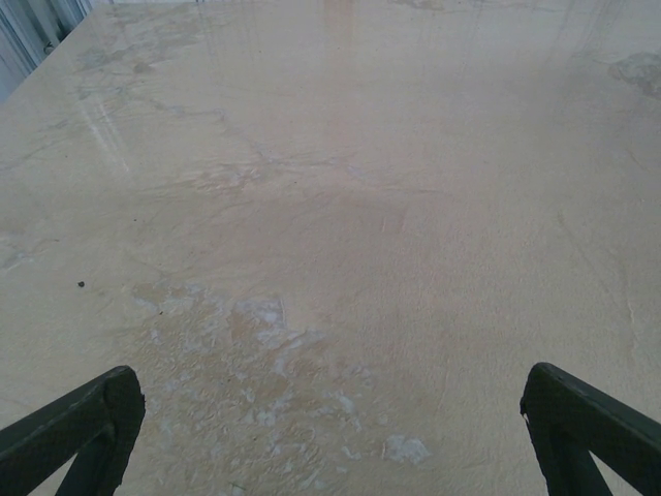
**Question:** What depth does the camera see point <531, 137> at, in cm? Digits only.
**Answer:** 24.9

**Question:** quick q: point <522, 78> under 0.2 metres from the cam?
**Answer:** nope

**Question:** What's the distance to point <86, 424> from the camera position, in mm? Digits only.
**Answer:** 74

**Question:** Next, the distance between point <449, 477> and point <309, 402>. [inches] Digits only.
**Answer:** 2.1

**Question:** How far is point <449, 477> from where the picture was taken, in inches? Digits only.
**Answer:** 5.2

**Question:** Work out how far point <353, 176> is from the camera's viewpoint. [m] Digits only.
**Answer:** 0.233

